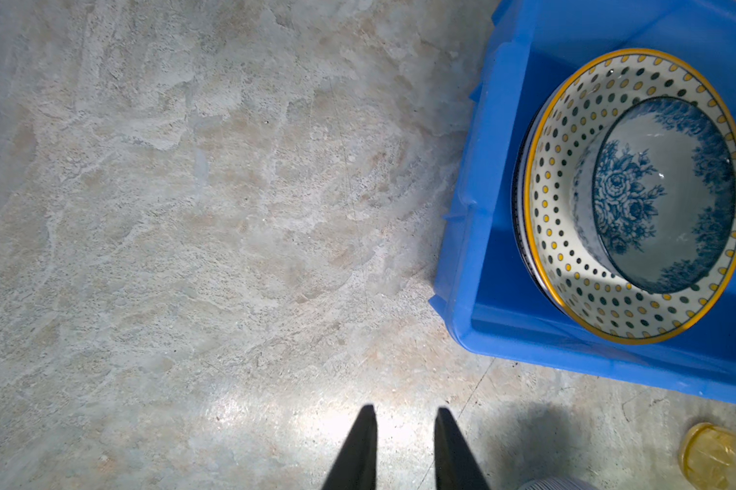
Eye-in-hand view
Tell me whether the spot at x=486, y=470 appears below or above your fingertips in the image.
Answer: below
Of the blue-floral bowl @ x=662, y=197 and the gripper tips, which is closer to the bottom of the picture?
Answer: the gripper tips
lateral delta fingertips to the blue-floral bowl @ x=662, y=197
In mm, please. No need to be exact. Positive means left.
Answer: -200
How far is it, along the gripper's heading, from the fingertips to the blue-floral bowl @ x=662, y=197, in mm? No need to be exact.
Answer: 172
